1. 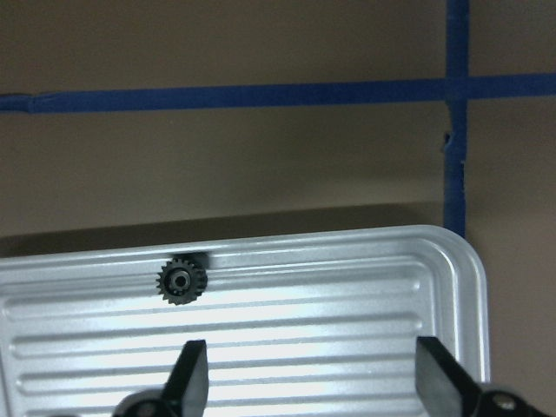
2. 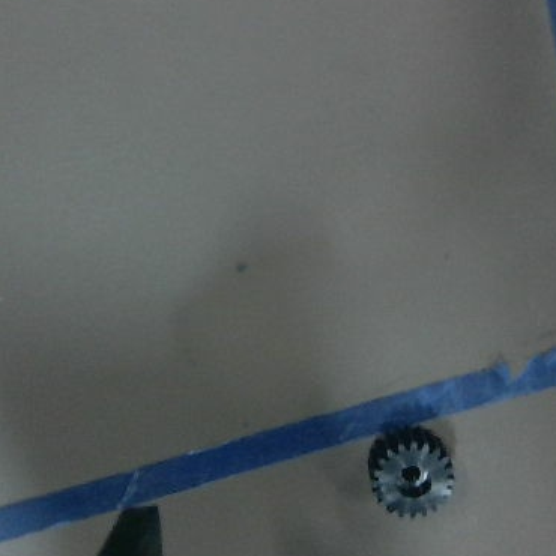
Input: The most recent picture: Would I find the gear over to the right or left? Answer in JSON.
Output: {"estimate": "right"}
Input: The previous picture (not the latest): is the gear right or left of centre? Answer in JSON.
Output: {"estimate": "left"}
